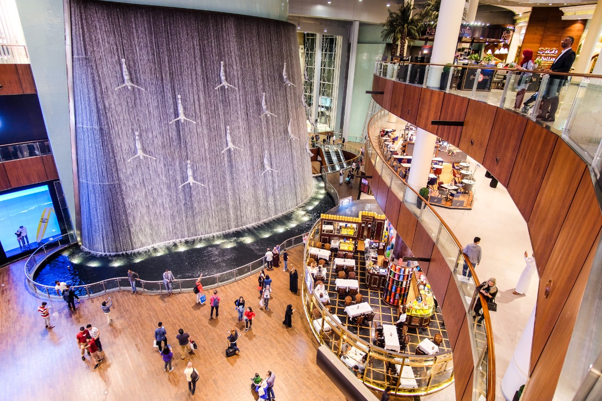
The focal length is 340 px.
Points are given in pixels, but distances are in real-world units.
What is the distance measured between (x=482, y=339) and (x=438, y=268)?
2880mm

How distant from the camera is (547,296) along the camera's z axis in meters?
3.90

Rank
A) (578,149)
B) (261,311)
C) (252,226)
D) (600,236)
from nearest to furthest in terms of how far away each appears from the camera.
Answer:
(600,236), (578,149), (261,311), (252,226)

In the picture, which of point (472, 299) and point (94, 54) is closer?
point (472, 299)

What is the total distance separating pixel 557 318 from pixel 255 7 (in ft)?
56.2

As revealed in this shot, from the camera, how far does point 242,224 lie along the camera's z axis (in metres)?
17.7

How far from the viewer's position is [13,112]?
13484mm

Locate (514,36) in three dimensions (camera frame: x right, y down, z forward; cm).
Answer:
(1614, -1236, 2552)

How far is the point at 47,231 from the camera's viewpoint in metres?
15.3

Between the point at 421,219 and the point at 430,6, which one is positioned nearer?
the point at 421,219

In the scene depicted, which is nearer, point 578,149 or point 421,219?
point 578,149

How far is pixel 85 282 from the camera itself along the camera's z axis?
42.9 feet

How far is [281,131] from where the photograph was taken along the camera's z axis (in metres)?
18.1

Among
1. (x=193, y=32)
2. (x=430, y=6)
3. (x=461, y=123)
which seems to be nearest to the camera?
(x=461, y=123)

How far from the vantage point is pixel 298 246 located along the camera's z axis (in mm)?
16078

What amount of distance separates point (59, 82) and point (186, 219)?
737 centimetres

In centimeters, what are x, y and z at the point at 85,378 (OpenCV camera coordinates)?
(-576, 476, 905)

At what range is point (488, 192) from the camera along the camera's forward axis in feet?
41.8

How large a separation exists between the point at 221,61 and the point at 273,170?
594cm

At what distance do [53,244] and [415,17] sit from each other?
26.7m

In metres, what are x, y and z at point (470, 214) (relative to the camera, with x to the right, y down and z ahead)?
(5.30, 0.43, 10.59)

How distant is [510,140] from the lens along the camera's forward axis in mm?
6492

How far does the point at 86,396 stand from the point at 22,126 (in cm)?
1126
